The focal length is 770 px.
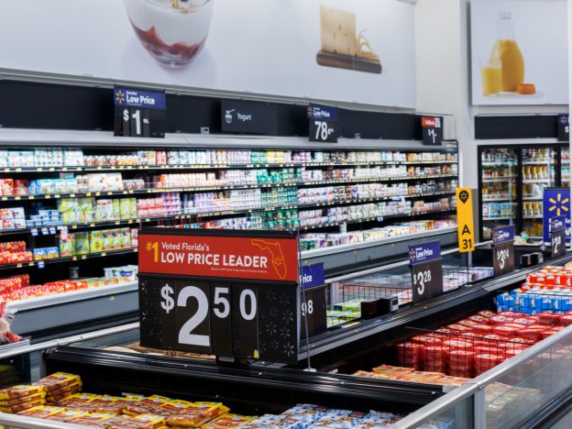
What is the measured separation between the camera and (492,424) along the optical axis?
2.80m

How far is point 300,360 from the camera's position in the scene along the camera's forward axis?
3412 millimetres

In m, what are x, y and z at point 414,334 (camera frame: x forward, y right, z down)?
(4.28, 0.71, 0.66)

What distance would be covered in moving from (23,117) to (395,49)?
8299mm

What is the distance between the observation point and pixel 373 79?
13.5 metres

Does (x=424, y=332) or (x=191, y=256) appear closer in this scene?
(x=191, y=256)

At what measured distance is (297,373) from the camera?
9.67 ft

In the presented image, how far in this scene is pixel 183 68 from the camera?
31.3 ft

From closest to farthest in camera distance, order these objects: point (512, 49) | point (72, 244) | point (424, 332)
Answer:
point (424, 332), point (72, 244), point (512, 49)

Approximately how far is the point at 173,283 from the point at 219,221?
22.1 ft

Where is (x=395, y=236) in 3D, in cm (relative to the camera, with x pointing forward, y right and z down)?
(1280, 181, 36)

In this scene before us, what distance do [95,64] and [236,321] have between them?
6164 millimetres

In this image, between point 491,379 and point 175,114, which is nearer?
point 491,379

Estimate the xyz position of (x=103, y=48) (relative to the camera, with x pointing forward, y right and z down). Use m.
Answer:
(8.52, -2.02, -1.83)

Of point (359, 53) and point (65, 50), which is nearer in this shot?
point (65, 50)

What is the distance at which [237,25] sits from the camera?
34.3ft

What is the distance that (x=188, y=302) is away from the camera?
119 inches

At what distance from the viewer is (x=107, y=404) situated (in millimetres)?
3019

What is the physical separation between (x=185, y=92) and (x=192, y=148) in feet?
2.53

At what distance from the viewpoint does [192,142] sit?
9.22m

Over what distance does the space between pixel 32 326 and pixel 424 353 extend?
4461mm

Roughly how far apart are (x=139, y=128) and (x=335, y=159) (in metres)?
4.41

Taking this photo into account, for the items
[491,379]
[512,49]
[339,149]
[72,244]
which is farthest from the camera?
[512,49]
